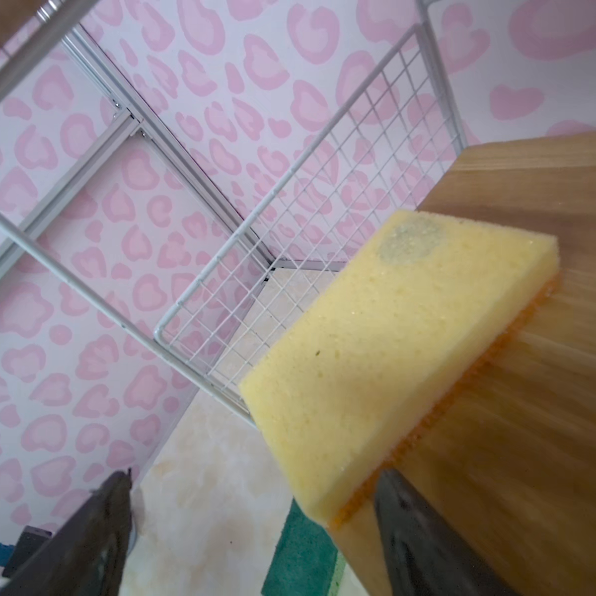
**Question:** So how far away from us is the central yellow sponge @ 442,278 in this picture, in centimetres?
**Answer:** About 12.3cm.

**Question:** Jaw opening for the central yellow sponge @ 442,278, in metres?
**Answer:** About 0.065m.

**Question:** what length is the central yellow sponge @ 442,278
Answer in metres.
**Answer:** About 0.113m.

